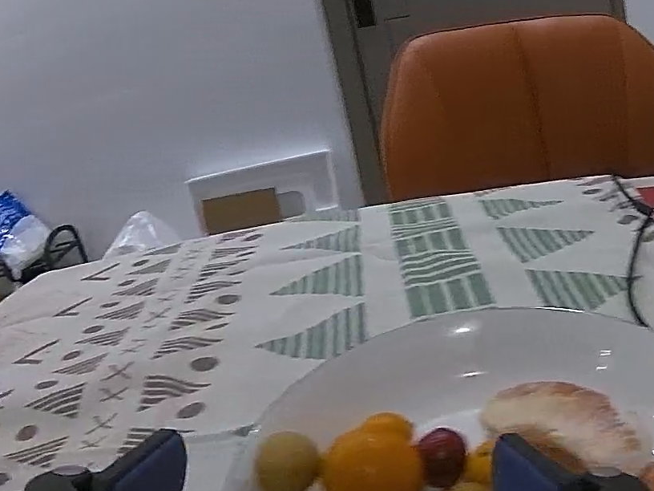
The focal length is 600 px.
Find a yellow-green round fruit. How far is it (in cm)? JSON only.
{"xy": [286, 464], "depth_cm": 22.5}
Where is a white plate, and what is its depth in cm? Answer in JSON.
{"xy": [479, 344], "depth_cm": 28.6}
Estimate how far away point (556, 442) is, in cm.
21.8
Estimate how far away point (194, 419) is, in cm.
33.2
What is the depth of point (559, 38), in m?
0.766
